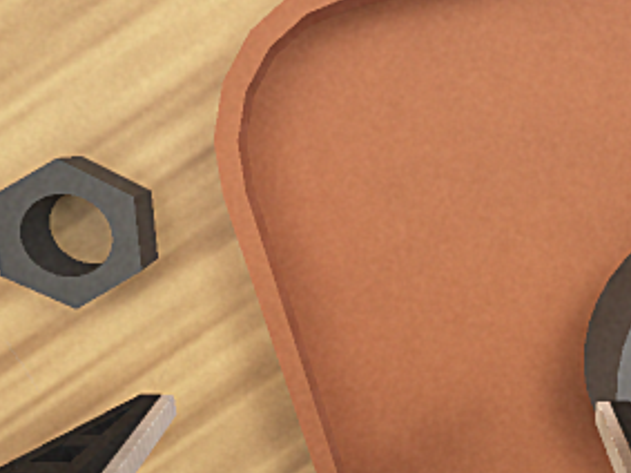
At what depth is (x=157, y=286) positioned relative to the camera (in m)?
0.149

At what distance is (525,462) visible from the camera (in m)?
0.152

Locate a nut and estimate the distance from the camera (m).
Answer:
[39,248], 0.140 m

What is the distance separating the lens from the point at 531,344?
0.482ft

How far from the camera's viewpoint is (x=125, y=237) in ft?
0.439

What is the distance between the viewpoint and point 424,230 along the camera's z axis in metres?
0.143
